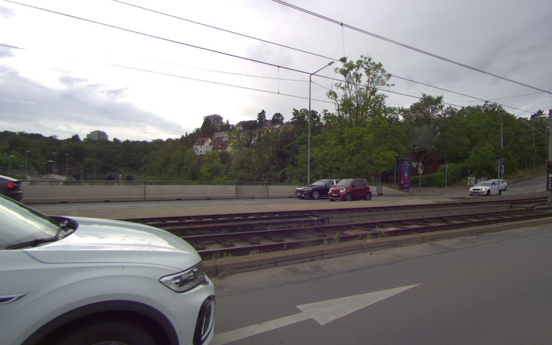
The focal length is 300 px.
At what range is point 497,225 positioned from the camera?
29.0 ft

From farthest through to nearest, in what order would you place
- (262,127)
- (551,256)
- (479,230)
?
(262,127), (479,230), (551,256)

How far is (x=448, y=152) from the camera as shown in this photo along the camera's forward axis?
231ft

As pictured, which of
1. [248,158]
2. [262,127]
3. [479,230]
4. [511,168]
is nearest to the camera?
[479,230]

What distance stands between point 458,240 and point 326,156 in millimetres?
26378

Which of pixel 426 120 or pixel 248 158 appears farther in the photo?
pixel 426 120

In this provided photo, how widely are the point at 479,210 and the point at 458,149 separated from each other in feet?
210

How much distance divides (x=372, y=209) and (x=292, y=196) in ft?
32.6

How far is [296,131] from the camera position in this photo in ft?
162

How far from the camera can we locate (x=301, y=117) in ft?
166

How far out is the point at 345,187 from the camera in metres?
19.8

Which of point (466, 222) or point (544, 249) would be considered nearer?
point (544, 249)

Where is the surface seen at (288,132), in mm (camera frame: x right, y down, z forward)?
(1972, -5933, 46255)

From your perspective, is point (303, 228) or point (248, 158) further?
point (248, 158)

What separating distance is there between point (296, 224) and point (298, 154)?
2907 cm

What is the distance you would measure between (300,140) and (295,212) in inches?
1286

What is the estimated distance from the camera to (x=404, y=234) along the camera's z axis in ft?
22.2

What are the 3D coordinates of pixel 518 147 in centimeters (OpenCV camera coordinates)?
(5117, -516, 6182)

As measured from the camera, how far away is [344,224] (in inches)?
365

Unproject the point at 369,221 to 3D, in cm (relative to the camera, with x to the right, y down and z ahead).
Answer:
(309, 156, 979)

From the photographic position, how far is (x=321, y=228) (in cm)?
853

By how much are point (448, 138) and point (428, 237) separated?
59094 mm

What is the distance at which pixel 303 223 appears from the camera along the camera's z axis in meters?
9.66
